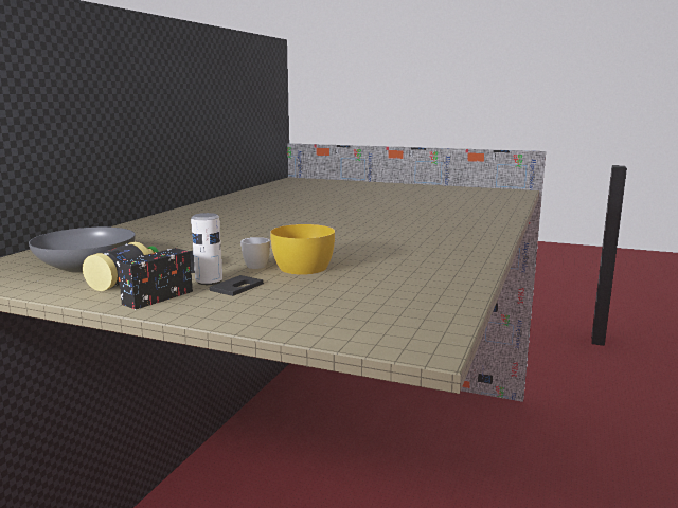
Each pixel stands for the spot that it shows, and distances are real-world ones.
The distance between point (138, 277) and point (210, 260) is 16 centimeters.
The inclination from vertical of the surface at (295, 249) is 5 degrees.
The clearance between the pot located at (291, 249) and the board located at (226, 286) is 7 centimeters.
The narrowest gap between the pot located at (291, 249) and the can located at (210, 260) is 11 centimeters.
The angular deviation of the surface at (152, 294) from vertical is 0 degrees.
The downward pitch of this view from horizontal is 15 degrees.
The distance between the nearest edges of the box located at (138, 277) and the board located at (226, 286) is 3 centimeters.
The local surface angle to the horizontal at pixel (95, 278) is 90 degrees.
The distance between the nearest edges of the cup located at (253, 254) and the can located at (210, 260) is 8 centimeters.
